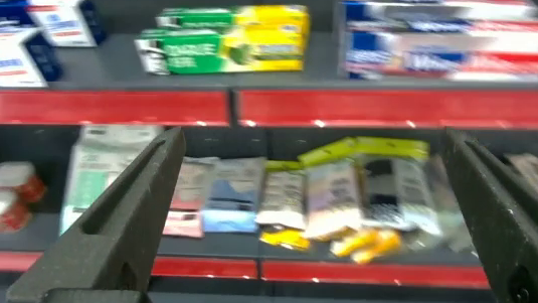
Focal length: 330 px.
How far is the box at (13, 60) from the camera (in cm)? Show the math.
Real size ≈ 6.7 cm
Opposite edges: (13, 27), (13, 86)
Size in the image = 86 − 27 = 59 px
Depth = focal length × real size / size in the image = 330 × 6.7 / 59 = 37.5 cm
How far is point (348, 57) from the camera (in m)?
0.369
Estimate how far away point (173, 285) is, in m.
1.024
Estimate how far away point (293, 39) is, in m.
0.379
